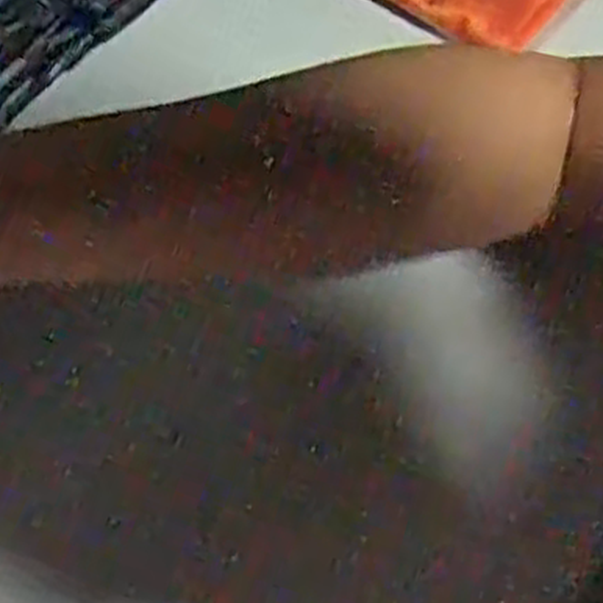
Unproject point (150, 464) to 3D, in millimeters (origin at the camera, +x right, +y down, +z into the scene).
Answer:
(-63, 69, 421)

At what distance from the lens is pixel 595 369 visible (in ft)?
1.229

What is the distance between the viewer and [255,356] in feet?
1.356

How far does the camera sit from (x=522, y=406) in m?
0.394

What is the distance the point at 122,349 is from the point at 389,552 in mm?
141

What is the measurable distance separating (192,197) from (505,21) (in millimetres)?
191

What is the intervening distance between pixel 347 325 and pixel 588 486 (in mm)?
116

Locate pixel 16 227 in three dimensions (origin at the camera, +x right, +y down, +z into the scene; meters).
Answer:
(-0.114, -0.030, 0.397)

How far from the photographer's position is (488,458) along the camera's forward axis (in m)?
0.403

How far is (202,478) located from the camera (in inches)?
16.62

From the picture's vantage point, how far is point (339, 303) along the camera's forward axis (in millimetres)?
402

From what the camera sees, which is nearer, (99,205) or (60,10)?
(99,205)

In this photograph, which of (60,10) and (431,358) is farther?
(60,10)

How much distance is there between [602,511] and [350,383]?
0.371ft

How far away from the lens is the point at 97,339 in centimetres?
41.2

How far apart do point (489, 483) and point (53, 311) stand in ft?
0.633

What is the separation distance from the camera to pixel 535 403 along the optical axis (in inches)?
15.39

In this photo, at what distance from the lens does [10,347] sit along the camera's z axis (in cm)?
40.8

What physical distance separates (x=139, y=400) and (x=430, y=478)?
0.126m

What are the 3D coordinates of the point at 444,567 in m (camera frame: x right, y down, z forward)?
(0.060, 0.111, 0.410)
